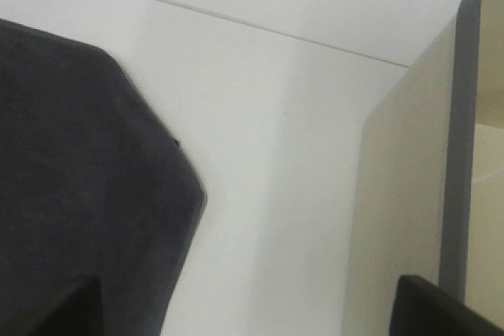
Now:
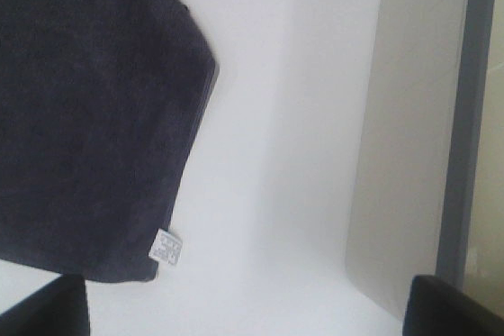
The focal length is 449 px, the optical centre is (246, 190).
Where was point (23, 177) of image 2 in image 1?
[3, 318]
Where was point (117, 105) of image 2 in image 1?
[104, 240]
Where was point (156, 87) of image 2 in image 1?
[144, 221]
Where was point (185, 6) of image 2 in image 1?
[176, 141]
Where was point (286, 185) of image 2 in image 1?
[275, 320]
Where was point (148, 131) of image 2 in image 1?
[135, 266]
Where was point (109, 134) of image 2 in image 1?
[94, 270]
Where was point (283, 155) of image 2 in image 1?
[272, 288]
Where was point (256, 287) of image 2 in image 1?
out of view
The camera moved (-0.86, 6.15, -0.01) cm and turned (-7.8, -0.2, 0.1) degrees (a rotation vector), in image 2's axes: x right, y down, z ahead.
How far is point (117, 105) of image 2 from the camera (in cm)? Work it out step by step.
Same point in image 1: (104, 240)
Lens distortion: small
With the camera's turn undone = (104, 240) rotated by (7.8, 0.2, -0.1) degrees = (107, 179)
Shift in y = 179 − 105 = 74 px
Pixels from centre = 179 − 190 = -11 px
Depth = (focal length × move down − pixels from centre × move ahead) ÷ shift = (449 × 6.15 − (-11) × (-0.01)) ÷ 74 = (2761.35 − 0.11) ÷ 74 = 2761.24 ÷ 74 = 37.3 cm
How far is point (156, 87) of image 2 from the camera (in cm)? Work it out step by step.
Same point in image 1: (144, 221)
Lens distortion: small
With the camera's turn undone = (144, 221) rotated by (7.8, 0.2, -0.1) degrees = (146, 160)
Shift in y = 160 − 87 = 73 px
Pixels from centre = 160 − 190 = -30 px
Depth = (focal length × move down − pixels from centre × move ahead) ÷ shift = (449 × 6.15 − (-30) × (-0.01)) ÷ 73 = (2761.35 − 0.3) ÷ 73 = 2761.05 ÷ 73 = 37.8 cm
